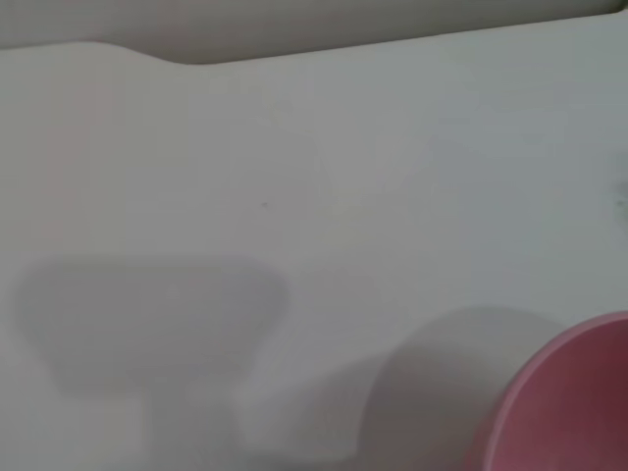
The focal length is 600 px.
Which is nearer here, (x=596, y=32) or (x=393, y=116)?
(x=393, y=116)

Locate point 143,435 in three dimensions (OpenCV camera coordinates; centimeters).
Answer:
(-5.9, 7.1, 21.7)

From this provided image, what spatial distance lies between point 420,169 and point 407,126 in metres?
0.028

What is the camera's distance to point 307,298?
25.7cm

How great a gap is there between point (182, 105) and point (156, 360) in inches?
5.01

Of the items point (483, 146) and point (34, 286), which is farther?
point (483, 146)

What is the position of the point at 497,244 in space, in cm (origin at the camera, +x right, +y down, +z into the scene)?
(9.3, 0.3, 29.5)

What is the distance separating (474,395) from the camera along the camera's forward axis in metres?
0.253

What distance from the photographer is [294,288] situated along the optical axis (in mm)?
258

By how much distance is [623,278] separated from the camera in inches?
11.90

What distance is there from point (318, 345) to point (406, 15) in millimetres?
227

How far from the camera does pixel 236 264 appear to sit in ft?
0.843

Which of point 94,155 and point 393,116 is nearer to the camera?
point 94,155

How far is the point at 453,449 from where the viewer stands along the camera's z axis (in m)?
0.240

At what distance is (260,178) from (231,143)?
0.076 feet

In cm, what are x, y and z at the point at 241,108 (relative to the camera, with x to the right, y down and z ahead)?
(-3.3, -6.5, 29.9)

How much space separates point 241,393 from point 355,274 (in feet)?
0.243

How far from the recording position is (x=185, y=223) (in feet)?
0.856

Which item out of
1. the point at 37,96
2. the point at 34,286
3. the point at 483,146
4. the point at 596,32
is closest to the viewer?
the point at 34,286

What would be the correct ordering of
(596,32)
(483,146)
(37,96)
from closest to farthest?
(37,96)
(483,146)
(596,32)

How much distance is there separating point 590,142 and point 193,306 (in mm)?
245

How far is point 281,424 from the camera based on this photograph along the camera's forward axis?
22.9cm

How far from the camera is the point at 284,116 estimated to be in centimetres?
30.3
